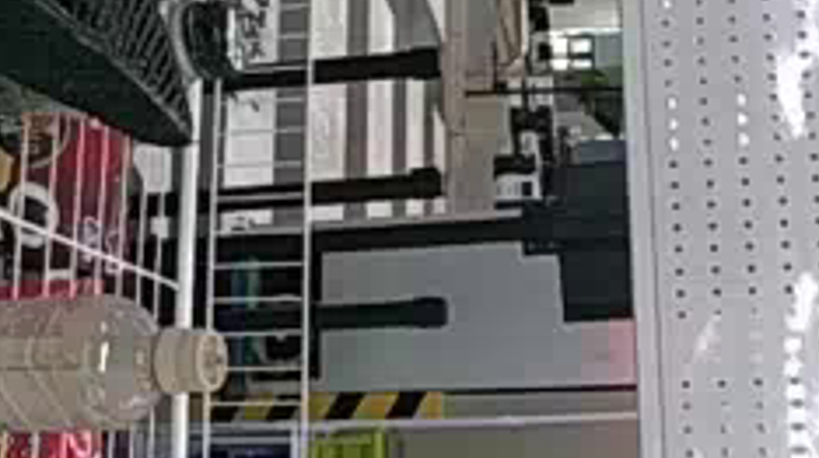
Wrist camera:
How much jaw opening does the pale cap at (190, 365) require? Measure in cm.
Maybe 3.1 centimeters.
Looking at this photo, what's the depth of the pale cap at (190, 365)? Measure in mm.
Roughly 342 millimeters.
